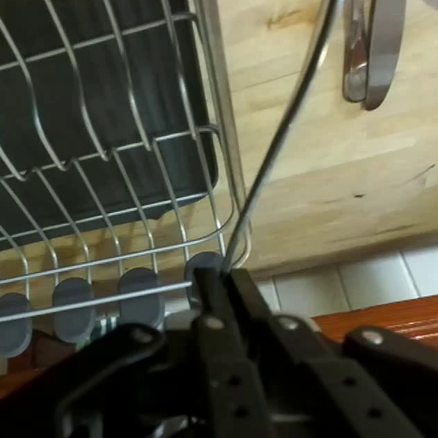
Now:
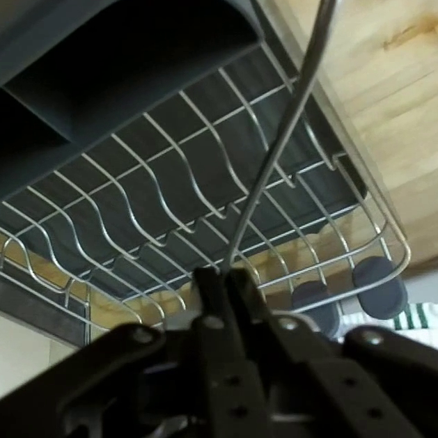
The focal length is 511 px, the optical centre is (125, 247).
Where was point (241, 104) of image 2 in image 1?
[112, 30]
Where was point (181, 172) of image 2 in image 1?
[24, 101]
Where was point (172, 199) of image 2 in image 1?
[6, 135]
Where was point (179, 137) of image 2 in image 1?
[28, 52]
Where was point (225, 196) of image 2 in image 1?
[70, 148]
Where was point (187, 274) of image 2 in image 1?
[8, 237]
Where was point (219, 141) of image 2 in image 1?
[77, 73]
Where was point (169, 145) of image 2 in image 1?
[14, 60]
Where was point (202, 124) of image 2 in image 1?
[60, 44]
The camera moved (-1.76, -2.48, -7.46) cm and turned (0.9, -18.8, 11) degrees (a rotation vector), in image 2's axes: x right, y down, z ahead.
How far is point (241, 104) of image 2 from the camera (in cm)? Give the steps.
In image 1: (112, 30)
Lens distortion: small
Without the rotation = (112, 30) rotated by (-0.9, 18.8, -11) degrees = (240, 23)
Parallax in y = 23 − 104 = -81 px
Pixels from centre = 23 − 247 = -224 px
Depth = (focal length × move down − pixels from centre × move ahead) ÷ parallax = (511 × (-2.48) − (-224) × (-7.46)) ÷ (-81) = (-1267.28 − 1671.04) ÷ (-81) = -2938.32 ÷ (-81) = 36.3 cm
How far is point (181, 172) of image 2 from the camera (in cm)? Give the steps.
In image 1: (24, 101)
Lens distortion: small
Without the rotation = (24, 101) rotated by (-0.9, 18.8, -11) degrees = (168, 118)
Parallax in y = 118 − 172 = -54 px
Pixels from centre = 118 − 247 = -129 px
Depth = (focal length × move down − pixels from centre × move ahead) ÷ parallax = (511 × (-2.48) − (-129) × (-7.46)) ÷ (-54) = (-1267.28 − 962.34) ÷ (-54) = -2229.62 ÷ (-54) = 41.3 cm
